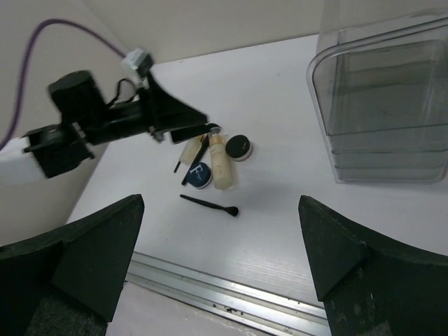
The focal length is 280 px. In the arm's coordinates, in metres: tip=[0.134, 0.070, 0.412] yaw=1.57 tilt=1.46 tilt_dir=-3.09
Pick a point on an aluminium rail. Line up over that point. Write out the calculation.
Aluminium rail: at (231, 295)
Going straight down, the gripper lands at: (332, 297)
Error right in the picture: about -0.187 m
Error up in the picture: about 0.014 m
Picture right, in the arm's axes = (cos(yaw), sin(yaw)) = (cos(1.57), sin(1.57)) = (0.001, 1.000)
Picture up, in the arm's axes = (-sin(yaw), cos(yaw)) = (-1.000, 0.001)
Move = error right * picture right + error up * picture up = -0.187 * (0.001, 1.000) + 0.014 * (-1.000, 0.001) = (-0.014, -0.187) m
New position = tip + move = (0.134, 0.070) + (-0.014, -0.187) = (0.120, -0.117) m
Distance to move = sqrt((-0.014)^2 + (-0.187)^2) = 0.188 m
Already lined up (within 0.02 m)? 0.188 >= 0.02, so no
